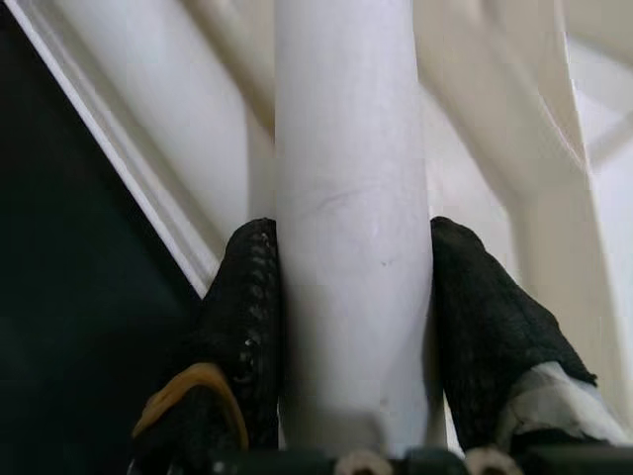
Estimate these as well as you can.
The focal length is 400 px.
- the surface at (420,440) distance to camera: 0.068 metres.
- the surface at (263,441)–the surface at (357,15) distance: 0.077 metres.
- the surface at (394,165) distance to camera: 0.074 metres.
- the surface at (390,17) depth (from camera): 0.077 metres.
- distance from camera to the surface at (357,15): 0.075 metres.
